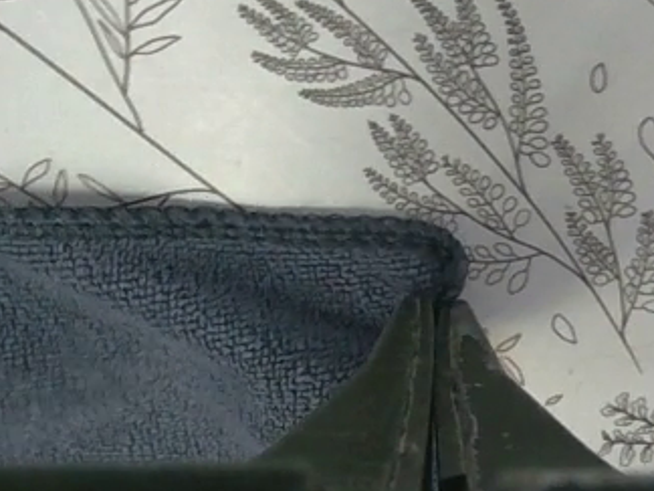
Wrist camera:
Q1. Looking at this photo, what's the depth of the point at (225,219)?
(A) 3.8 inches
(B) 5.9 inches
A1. B

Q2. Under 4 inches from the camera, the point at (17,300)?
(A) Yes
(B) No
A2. B

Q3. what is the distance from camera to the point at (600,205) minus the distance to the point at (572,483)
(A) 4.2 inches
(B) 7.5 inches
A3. A

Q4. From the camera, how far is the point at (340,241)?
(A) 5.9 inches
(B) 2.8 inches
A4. A

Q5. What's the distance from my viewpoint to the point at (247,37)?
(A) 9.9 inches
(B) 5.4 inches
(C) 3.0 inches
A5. B

